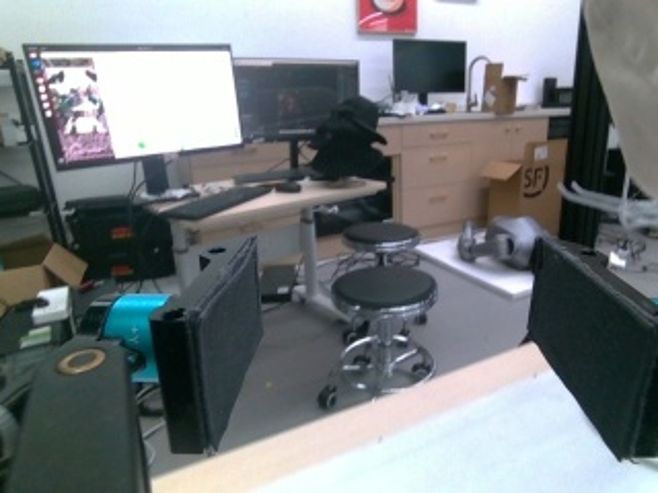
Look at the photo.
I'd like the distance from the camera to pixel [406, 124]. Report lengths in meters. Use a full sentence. The estimated depth of pixel [406, 124] from the camera is 2.777 m.
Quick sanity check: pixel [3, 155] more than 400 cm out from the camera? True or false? False.
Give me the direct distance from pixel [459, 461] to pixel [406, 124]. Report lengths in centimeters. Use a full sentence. The distance separating pixel [459, 461] and pixel [406, 124] is roughly 260.3 cm.
